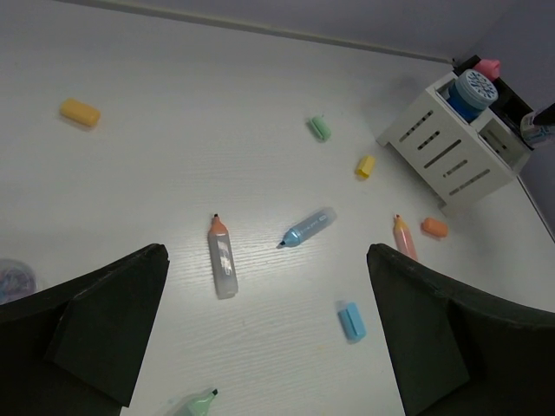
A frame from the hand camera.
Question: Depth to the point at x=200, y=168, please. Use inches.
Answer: Maybe 17.9 inches.

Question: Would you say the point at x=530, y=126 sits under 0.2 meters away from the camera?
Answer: nope

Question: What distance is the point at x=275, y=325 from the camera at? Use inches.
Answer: The depth is 15.7 inches.

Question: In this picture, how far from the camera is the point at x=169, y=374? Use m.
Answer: The camera is 0.338 meters from the point at x=169, y=374.

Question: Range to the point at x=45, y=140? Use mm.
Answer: Close to 394 millimeters.

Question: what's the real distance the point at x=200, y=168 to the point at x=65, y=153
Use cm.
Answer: Roughly 15.8 centimeters.

